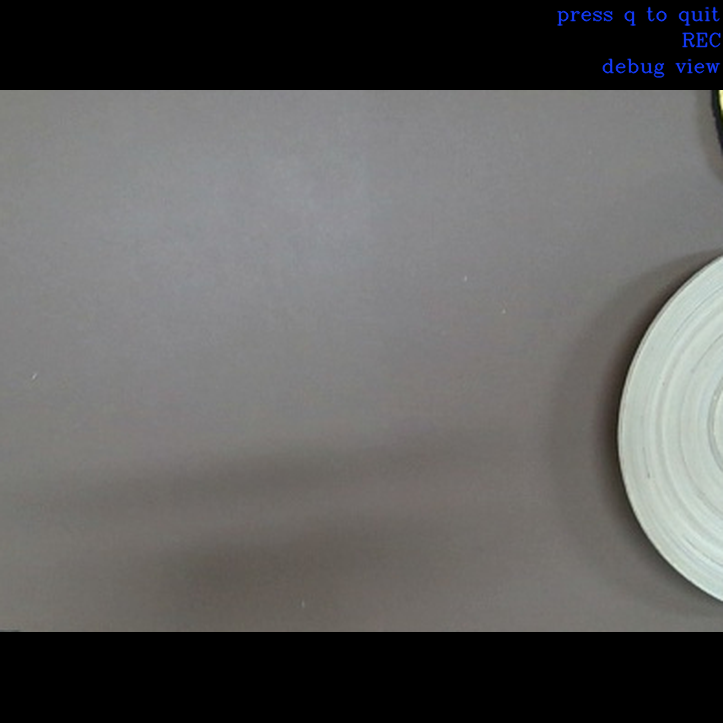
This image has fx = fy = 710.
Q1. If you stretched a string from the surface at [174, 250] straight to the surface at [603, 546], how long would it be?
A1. Around 0.415m, point to point.

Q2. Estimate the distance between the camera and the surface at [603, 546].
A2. Maybe 0.592m.

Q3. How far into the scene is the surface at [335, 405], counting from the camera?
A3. I'd say 0.557m.

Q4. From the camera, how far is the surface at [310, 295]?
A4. About 0.549m from the camera.

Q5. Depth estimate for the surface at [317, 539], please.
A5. The camera is 0.562m from the surface at [317, 539].

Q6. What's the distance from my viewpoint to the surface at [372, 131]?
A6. Roughly 0.548m from the viewpoint.

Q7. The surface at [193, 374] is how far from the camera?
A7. Estimated at 0.542m.

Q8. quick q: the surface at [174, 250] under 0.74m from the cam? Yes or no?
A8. yes

